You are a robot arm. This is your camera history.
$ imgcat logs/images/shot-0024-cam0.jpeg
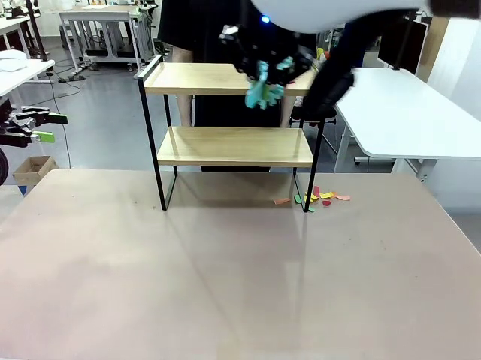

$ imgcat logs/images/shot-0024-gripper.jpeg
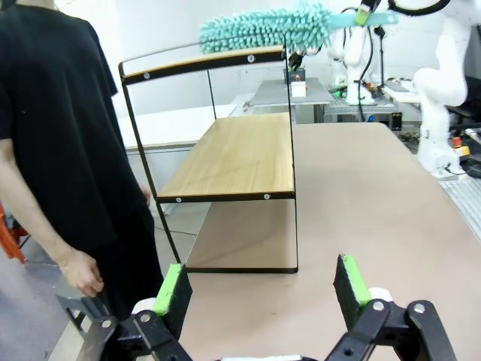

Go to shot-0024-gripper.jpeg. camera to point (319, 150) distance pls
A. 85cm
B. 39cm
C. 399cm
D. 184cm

A.

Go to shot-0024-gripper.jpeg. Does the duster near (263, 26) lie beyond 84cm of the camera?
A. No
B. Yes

A.

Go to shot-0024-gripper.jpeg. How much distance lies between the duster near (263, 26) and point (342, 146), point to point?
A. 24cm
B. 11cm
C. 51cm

C.

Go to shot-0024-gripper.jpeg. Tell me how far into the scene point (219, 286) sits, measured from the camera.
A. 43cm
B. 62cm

A.

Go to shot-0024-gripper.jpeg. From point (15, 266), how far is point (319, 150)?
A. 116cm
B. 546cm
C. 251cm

C.

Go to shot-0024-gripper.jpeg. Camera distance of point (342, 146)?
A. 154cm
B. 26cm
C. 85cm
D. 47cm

C.

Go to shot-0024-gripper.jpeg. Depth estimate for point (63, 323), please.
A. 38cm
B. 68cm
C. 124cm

C.

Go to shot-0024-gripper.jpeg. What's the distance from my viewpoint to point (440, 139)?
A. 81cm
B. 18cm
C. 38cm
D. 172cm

A.

